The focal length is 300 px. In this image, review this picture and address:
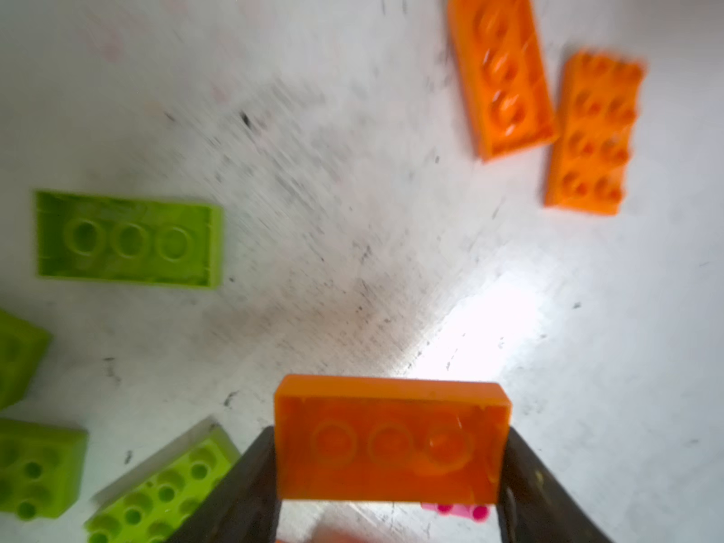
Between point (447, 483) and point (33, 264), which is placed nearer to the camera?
point (447, 483)

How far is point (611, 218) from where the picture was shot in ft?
0.455

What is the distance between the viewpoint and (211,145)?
0.134 m

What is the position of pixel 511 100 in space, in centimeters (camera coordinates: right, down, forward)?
(6.6, -7.0, 12.7)

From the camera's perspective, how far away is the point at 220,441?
0.459 feet

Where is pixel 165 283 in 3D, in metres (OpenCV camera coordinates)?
(-0.076, 0.004, 0.125)

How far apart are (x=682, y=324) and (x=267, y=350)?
210 millimetres

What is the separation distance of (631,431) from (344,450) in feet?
0.555

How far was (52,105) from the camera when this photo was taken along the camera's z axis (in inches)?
5.22

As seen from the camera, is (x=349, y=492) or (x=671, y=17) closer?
(x=349, y=492)

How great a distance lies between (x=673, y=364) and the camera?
0.478 feet

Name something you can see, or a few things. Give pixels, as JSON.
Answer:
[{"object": "orange brick", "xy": [391, 446]}]

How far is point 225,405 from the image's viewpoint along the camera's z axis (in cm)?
14.5

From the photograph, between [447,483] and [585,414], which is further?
[585,414]

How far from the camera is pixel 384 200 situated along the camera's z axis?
0.137m

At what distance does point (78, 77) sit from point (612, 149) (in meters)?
0.228

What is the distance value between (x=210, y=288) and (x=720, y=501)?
288 millimetres

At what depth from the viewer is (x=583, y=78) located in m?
0.125
